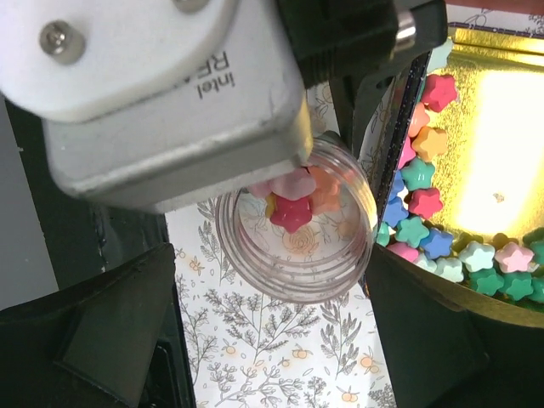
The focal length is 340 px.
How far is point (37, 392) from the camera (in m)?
0.07
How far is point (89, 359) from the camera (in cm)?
8.0
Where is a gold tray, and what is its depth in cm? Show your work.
Pixel: (488, 178)
Edge pixels: (486, 31), (486, 240)
Apparent size = 240 - 31 = 209 px
True size: about 14.8 cm
Distance from the camera = focal length * true size / apparent size = 340 * 14.8 / 209 = 24.1 cm
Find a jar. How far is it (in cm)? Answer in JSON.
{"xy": [310, 265], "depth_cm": 16.0}
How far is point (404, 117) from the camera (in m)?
0.19
